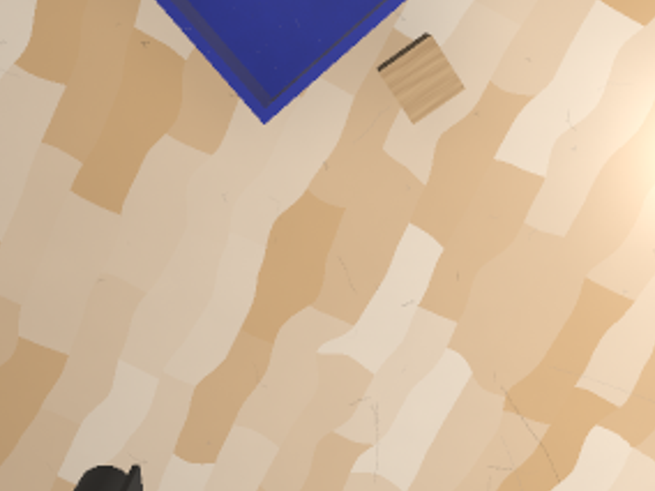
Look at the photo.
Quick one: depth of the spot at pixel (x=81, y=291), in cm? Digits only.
43.3
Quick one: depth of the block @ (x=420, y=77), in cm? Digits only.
37.3
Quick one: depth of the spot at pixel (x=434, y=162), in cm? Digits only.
41.1
